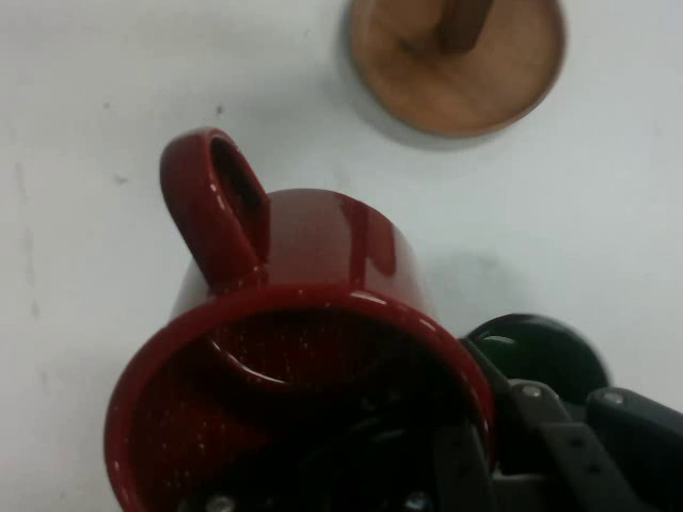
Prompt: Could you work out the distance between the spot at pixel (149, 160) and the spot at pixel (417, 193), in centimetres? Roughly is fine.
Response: 19 cm

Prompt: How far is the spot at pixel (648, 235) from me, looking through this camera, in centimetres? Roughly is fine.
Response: 44 cm

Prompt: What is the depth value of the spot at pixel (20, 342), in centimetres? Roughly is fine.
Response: 43 cm

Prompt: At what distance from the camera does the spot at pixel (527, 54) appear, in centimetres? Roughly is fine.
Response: 45 cm

